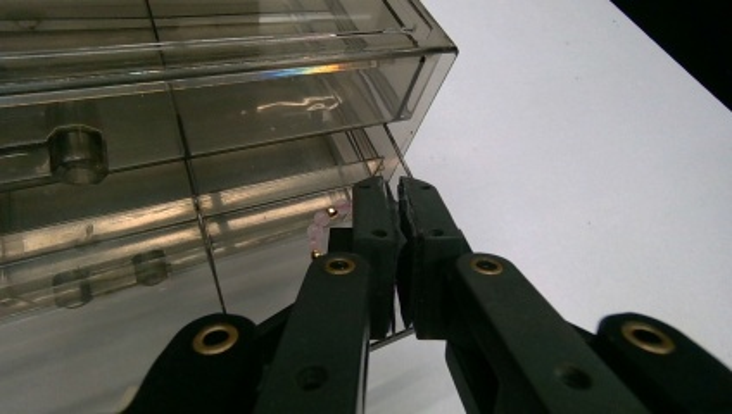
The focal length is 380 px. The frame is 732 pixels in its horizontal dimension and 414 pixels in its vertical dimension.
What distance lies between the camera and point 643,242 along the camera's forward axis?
23.6 cm

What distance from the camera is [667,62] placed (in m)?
0.374

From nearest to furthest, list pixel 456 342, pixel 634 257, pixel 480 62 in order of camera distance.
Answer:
1. pixel 456 342
2. pixel 634 257
3. pixel 480 62

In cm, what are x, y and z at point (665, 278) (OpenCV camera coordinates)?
(18.3, 4.4, 22.5)

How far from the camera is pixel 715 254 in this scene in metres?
0.247

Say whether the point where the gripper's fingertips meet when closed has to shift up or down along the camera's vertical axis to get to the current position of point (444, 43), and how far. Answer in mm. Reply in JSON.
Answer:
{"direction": "up", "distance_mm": 56}

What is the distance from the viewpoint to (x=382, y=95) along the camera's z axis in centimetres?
12.1

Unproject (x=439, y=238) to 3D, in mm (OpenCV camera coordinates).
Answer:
(16, 7, 81)

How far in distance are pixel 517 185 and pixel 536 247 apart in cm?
4.2

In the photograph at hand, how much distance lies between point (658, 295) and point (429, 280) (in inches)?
8.30

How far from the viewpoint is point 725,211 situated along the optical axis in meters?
0.274

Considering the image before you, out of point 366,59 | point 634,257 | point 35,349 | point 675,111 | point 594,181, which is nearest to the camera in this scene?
point 366,59

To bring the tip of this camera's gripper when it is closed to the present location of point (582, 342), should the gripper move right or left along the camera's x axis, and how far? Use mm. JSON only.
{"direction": "right", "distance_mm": 22}

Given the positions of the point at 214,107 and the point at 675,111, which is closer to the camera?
the point at 214,107

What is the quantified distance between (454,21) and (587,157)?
0.507 feet

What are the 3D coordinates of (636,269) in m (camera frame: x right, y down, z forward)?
(0.164, 0.038, 0.223)

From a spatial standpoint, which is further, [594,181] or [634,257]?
[594,181]

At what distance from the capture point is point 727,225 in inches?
10.46

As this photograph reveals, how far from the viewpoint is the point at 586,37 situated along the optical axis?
358mm

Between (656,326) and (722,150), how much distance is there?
368mm

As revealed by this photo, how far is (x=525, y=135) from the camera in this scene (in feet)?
0.854

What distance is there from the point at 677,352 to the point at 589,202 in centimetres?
21.2

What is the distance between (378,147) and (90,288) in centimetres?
12.5

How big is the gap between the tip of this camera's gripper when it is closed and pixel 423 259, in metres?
0.032

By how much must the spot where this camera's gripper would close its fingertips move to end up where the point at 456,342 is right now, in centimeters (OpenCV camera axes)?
(0.9, 2.2, -3.4)

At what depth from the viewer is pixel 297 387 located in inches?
1.91

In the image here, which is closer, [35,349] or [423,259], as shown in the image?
[423,259]
